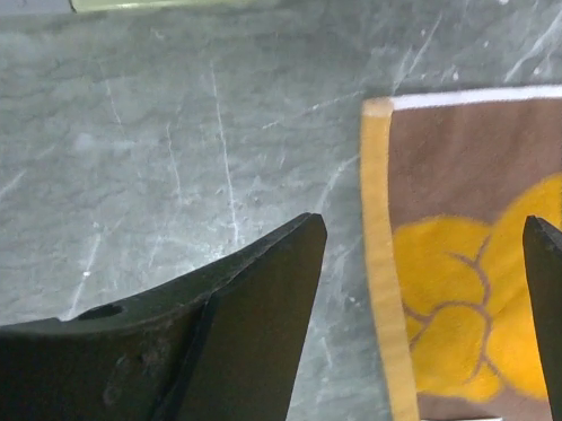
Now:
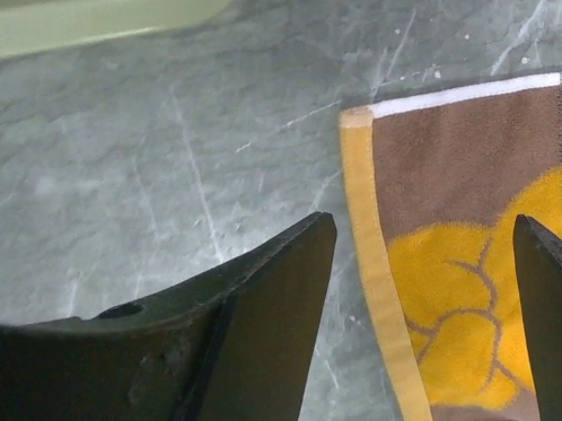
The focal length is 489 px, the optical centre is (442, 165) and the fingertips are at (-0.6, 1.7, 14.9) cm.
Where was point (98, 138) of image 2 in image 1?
[138, 102]
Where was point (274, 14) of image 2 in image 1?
[313, 4]
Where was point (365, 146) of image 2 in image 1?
[383, 135]
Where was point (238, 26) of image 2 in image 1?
[279, 12]
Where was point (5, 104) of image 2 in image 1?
[58, 62]
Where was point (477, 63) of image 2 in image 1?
[493, 70]
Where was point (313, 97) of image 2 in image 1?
[339, 85]
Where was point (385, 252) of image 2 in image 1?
[390, 238]
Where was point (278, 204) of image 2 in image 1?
[295, 182]
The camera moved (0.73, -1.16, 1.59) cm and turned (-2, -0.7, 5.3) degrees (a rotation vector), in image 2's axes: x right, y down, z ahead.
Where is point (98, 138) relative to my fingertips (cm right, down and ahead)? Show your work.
Same point in image 1: (138, 102)
Lens distortion: small
With the camera's turn undone = (138, 102) rotated by (2, 0.7, -5.3) degrees = (140, 113)
Disparity in x = 140 - 98 = 42 px
Pixels from centre = 140 - 442 = -302 px
Depth = (focal length · move right - pixels from centre · move ahead) / disparity = (489 · 0.73 - (-302) · 1.59) / 42 = (356.97 - (-480.18)) / 42 = 837.15 / 42 = 19.9 cm
Right of the camera ≈ -14.2 cm
Down from the camera ≈ -1.1 cm
Offset = (right, down, depth) - fingertips = (-14.2, -1.1, 19.9) - (-0.6, 1.7, 14.9) = (-13.6, -2.8, 5.0) cm
If I closed now, would that point be between the fingertips? no
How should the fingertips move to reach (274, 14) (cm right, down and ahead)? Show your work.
Same point in image 1: (313, 4)
Lens distortion: small
With the camera's turn undone = (313, 4) rotated by (2, 0.7, -5.3) degrees = (303, -2)
Disparity in x = 303 - 274 = 29 px
Pixels from centre = 303 - 442 = -139 px
Depth = (focal length · move right - pixels from centre · move ahead) / disparity = (489 · 0.73 - (-139) · 1.59) / 29 = (356.97 - (-221.01)) / 29 = 577.98 / 29 = 19.9 cm
Right of the camera = (x - centre x) · depth / focal length = (274 - 442) · 19.9 / 489 = -6.8 cm
Down from the camera = (y - centre y) · depth / focal length = (14 - 165) · 19.9 / 489 = -6.1 cm
Offset = (right, down, depth) - fingertips = (-6.8, -6.1, 19.9) - (-0.6, 1.7, 14.9) = (-6.2, -7.8, 5.0) cm
If I closed now, would that point be between the fingertips? no
